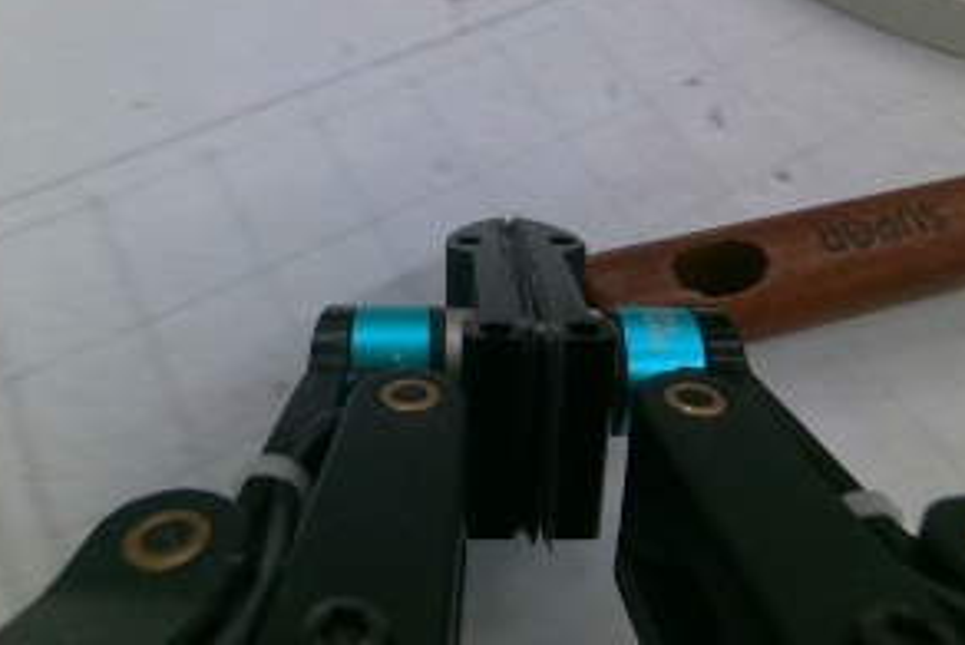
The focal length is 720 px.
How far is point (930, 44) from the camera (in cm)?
15.4
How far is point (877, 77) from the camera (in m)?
0.149
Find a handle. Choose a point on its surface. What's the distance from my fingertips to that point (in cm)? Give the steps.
Where the fingertips would meet: pixel (500, 295), depth ≈ 11.4 cm
Handle: pixel (893, 239), depth ≈ 11.0 cm
Forward = object depth − fingertip depth = 11.0 − 11.4 = -0.4 cm
Right of the fingertips ≈ 6.0 cm
Down from the fingertips ≈ -0.9 cm
Straight-line distance = √(forward² + right² + down²) = √((-0.4)² + 6.0² + (-0.9)²) = 6.1 cm
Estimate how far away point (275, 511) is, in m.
0.062
